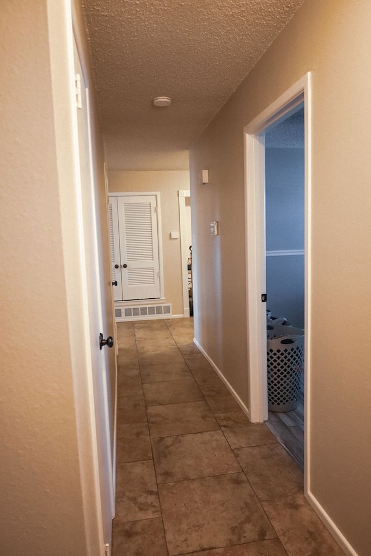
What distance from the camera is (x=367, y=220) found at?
137 centimetres

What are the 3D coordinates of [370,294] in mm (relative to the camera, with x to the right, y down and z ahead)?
(685, 61, 1372)

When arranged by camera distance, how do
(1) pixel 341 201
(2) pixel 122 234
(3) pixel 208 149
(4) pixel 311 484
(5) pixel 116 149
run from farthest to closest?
(2) pixel 122 234 > (5) pixel 116 149 > (3) pixel 208 149 > (4) pixel 311 484 > (1) pixel 341 201

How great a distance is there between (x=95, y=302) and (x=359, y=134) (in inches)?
48.4

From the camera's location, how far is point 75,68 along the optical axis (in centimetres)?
126

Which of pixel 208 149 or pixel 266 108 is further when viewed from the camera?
pixel 208 149

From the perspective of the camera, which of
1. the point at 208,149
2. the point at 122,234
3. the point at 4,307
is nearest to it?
the point at 4,307

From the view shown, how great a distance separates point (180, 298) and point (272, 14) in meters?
4.90

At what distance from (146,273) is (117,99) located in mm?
3658

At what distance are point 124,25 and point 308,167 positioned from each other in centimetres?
114

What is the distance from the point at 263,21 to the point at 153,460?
255cm

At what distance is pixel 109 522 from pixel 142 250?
4.76 m

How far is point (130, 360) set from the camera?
4281mm

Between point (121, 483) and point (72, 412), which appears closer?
point (72, 412)

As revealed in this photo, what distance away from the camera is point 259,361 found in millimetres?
2693

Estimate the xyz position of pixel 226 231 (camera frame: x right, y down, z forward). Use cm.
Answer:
(35, -39, 312)

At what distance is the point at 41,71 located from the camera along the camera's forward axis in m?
0.84

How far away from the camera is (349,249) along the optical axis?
4.83 ft

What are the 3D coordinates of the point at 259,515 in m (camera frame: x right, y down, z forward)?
(0.37, 1.18, 1.85)

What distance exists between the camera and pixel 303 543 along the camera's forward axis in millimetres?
1661

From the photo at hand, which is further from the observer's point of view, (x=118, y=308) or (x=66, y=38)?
(x=118, y=308)

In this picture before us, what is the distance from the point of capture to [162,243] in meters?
6.21

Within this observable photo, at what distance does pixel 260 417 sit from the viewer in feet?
9.03
